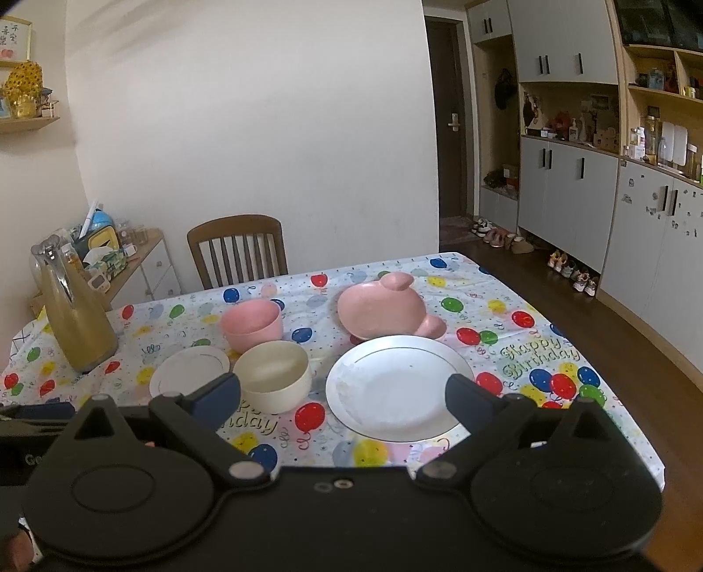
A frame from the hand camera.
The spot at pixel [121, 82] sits 92.4 cm from the camera.
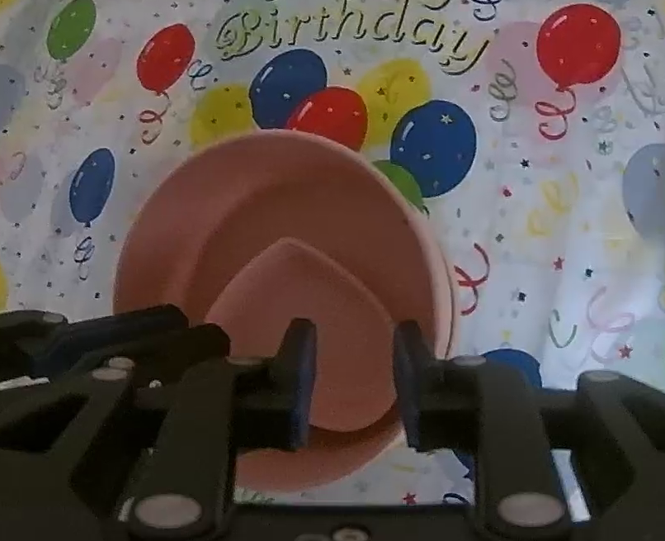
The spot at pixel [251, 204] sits 19.0 cm from the camera.
